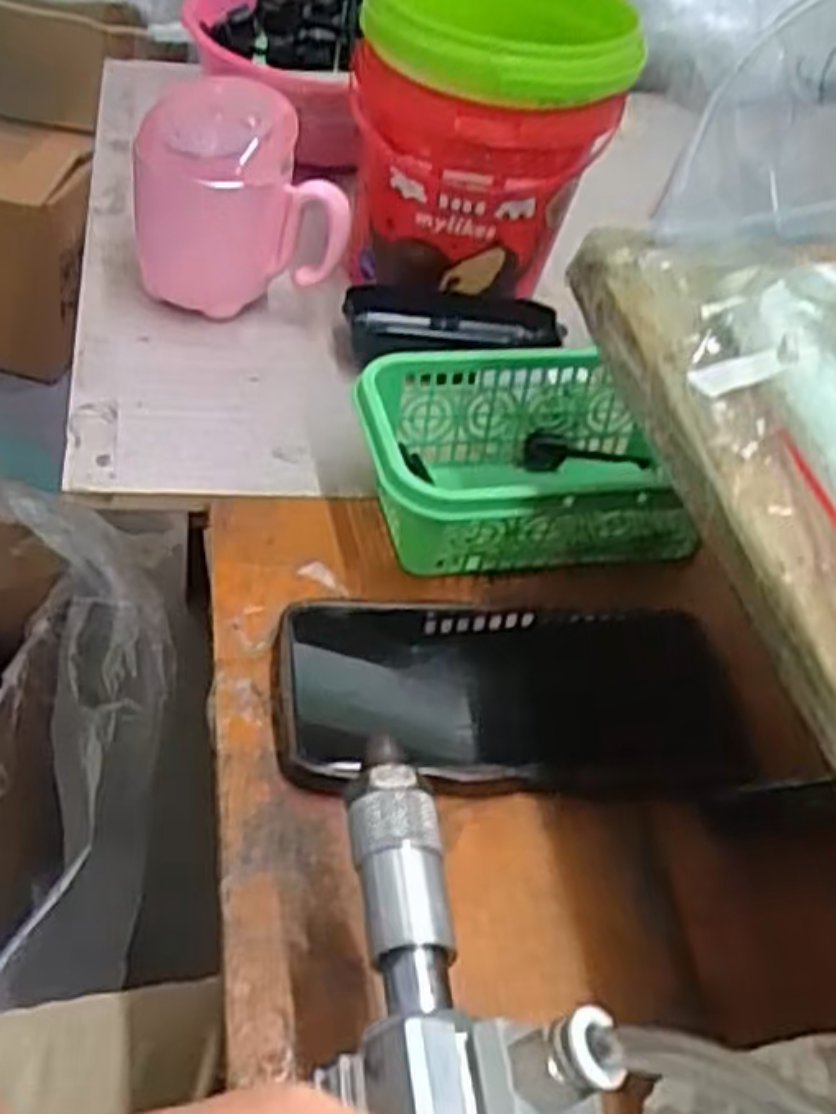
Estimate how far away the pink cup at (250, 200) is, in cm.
54.6
